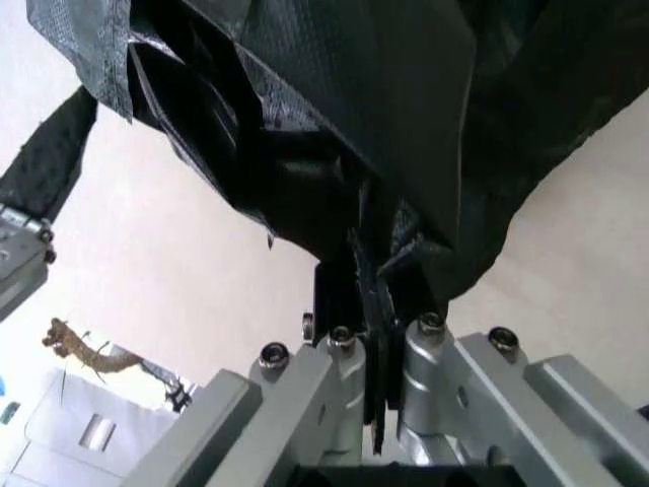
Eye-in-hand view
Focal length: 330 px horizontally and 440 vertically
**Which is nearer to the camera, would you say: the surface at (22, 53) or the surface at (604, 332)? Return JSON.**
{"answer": "surface at (22, 53)"}

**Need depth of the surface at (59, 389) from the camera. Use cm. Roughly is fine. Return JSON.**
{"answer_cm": 98}

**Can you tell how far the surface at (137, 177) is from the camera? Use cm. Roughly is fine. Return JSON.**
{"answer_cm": 35}

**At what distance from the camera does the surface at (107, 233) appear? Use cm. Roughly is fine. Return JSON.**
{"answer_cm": 41}

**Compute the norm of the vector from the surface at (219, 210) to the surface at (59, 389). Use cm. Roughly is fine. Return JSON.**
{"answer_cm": 99}

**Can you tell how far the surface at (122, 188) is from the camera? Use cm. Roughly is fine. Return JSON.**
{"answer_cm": 37}

